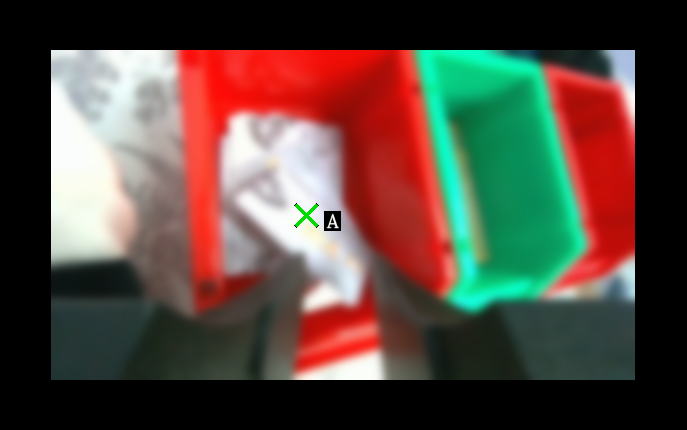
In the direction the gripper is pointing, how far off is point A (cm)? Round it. 3 centimetres
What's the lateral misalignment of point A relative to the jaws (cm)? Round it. 2 centimetres to the left
